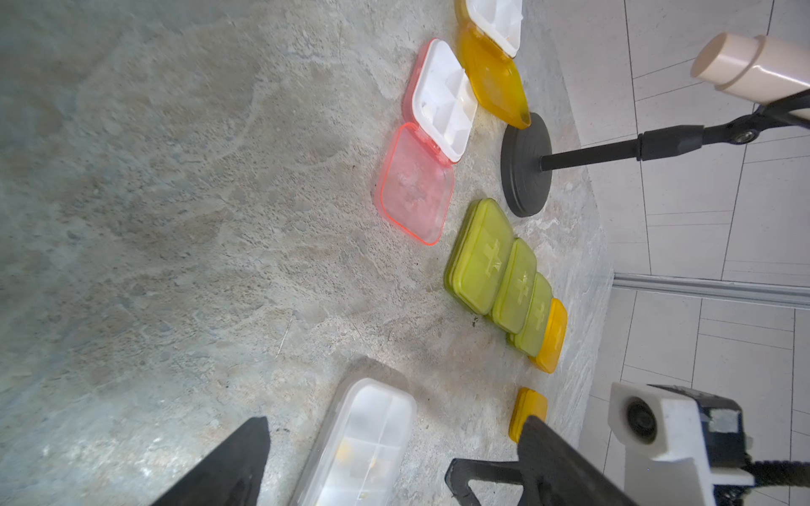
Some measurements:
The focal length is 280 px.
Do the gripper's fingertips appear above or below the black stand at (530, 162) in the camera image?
below
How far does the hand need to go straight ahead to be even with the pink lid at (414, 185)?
16.2 centimeters
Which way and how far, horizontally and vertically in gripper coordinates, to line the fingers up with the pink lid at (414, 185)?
1.7 centimeters right; 4.1 centimeters up
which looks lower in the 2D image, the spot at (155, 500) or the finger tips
the spot at (155, 500)
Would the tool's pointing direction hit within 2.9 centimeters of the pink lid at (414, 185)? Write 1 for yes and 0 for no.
0
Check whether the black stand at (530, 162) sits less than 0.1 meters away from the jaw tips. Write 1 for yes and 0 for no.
0
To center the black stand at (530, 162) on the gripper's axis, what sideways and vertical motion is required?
15.6 centimeters right; 4.1 centimeters up
